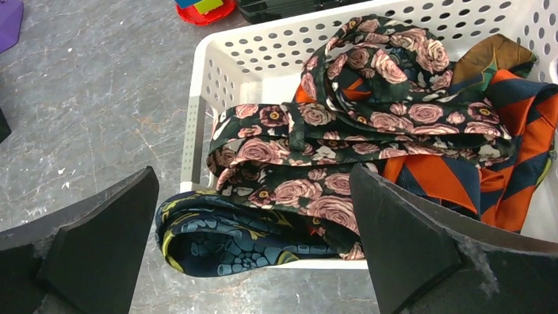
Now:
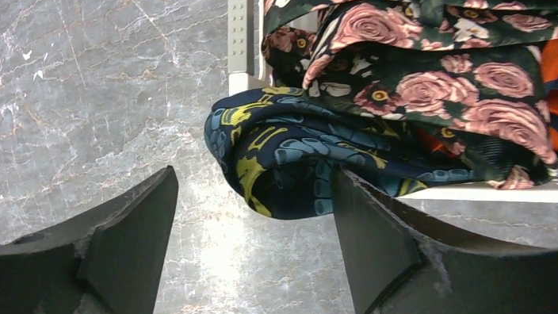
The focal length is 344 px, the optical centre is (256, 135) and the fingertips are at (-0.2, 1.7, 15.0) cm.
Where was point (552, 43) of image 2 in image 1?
[388, 161]
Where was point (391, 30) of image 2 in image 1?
[267, 153]
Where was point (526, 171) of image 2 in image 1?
[360, 246]
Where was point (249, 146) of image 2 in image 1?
[171, 223]
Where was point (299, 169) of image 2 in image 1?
[213, 245]
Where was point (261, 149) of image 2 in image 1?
[177, 224]
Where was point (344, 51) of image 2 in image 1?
[245, 166]
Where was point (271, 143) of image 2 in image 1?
[183, 221]
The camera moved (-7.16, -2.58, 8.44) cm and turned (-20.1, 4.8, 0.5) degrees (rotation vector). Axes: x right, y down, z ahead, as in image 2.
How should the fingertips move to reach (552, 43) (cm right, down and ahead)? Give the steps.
Match in image 1: (388, 161)
Lens distortion: small
Corrected for the turn = (388, 161) rotated by (20.1, -4.8, -0.5) degrees = (359, 38)
Parallax in x = 359 - 552 = -193 px
Pixels from centre = 359 - 256 = 103 px
Depth = (focal length * move right - pixels from centre * move ahead) / parallax = (344 * (-7.16) - 103 * 8.44) / (-193) = (-2463.04 - 869.32) / (-193) = -3332.36 / (-193) = 17.3 cm
Right of the camera ~ 15.1 cm
Down from the camera ~ -4.7 cm
From the fingertips = (right, down, depth) - fingertips = (15.1, -4.7, 17.3) - (-0.2, 1.7, 15.0) = (15.3, -6.4, 2.3) cm
Between the fingers? no
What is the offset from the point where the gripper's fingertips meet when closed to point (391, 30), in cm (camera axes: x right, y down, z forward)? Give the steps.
Match in image 1: (267, 153)
Lens distortion: small
Corrected for the turn = (267, 153) rotated by (20.1, -4.8, -0.5) degrees = (237, 29)
Parallax in x = 237 - 391 = -154 px
Pixels from centre = 237 - 256 = -19 px
Depth = (focal length * move right - pixels from centre * move ahead) / parallax = (344 * (-7.16) - (-19) * 8.44) / (-154) = (-2463.04 - (-160.36)) / (-154) = -2302.68 / (-154) = 15.0 cm
Right of the camera = (x - centre x) * depth / focal length = (391 - 256) * 15.0 / 344 = 5.9 cm
Down from the camera = (y - centre y) * depth / focal length = (30 - 135) * 15.0 / 344 = -4.6 cm
From the fingertips = (right, down, depth) - fingertips = (5.9, -4.6, 15.0) - (-0.2, 1.7, 15.0) = (6.1, -6.3, 0.0) cm
Between the fingers? no
